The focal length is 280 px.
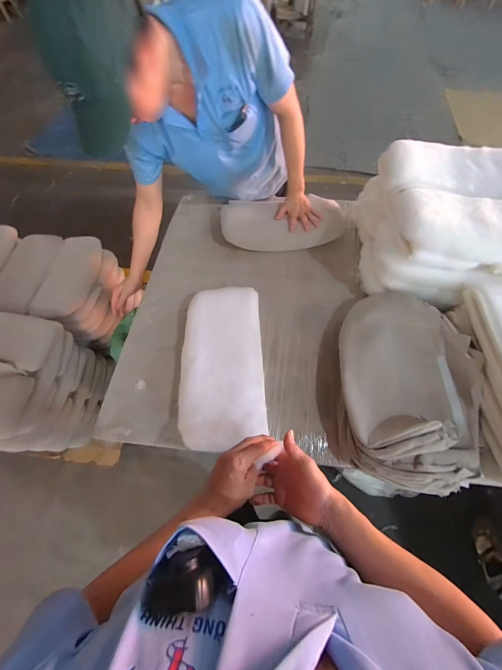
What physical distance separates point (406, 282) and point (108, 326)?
1283 millimetres

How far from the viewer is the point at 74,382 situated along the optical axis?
115.9 centimetres

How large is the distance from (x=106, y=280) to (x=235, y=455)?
1.160 m

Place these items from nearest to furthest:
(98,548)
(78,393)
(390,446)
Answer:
1. (390,446)
2. (78,393)
3. (98,548)

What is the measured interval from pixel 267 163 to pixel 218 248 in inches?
13.82

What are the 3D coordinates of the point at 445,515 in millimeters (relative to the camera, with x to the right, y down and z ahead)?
(964, 892, 1365)

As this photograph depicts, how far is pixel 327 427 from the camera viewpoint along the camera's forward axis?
71.4cm

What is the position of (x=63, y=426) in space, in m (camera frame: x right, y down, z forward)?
(-0.766, 0.376, 1.128)

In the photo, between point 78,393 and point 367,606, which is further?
point 78,393

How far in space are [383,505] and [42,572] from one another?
1619 millimetres

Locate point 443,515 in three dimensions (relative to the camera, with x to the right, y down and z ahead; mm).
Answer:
(959, 897, 1372)

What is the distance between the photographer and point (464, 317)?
73.7 centimetres

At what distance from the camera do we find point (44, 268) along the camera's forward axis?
1.285 metres

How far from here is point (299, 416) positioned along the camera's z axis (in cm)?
71.6

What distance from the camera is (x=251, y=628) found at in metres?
0.199

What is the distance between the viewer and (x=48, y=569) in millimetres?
1284

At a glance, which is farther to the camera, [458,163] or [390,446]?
[458,163]

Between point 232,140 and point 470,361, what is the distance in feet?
2.868

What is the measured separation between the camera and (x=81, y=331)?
1.261 meters

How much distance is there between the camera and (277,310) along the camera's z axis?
882 mm

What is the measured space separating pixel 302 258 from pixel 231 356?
0.452 m

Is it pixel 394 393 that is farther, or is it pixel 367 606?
pixel 394 393

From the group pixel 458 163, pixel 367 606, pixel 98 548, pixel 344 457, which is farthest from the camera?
pixel 98 548
